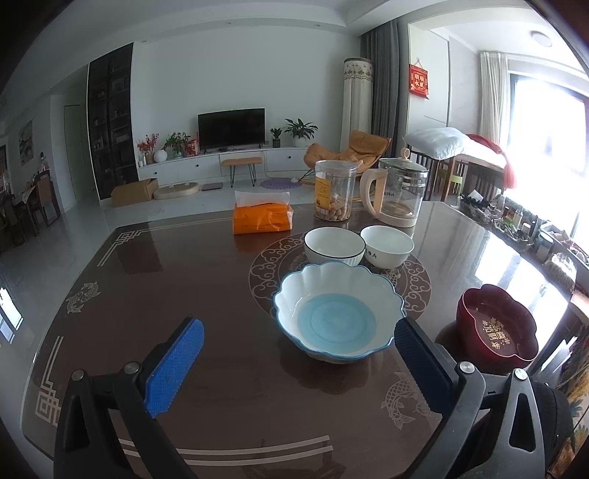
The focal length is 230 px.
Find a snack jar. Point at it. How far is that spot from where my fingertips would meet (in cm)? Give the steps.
Where the fingertips would meet: pixel (297, 312), depth ≈ 13.1 cm
Snack jar: pixel (335, 190), depth ≈ 57.6 cm
Forward = object depth - fingertip depth = 57.6 - 13.1 = 44.5 cm
Right of the fingertips ≈ 9.9 cm
Down from the fingertips ≈ -20.1 cm
Distance = √(forward² + right² + down²) = √(44.5² + 9.9² + (-20.1)²) = 49.8 cm
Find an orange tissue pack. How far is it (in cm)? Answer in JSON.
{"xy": [262, 217], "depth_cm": 54.2}
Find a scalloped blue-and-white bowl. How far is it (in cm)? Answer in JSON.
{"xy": [337, 313], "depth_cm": 33.0}
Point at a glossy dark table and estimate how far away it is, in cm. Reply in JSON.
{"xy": [166, 295], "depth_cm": 36.1}
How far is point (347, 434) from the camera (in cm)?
18.6
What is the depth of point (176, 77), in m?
1.97
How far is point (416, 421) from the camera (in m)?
0.19
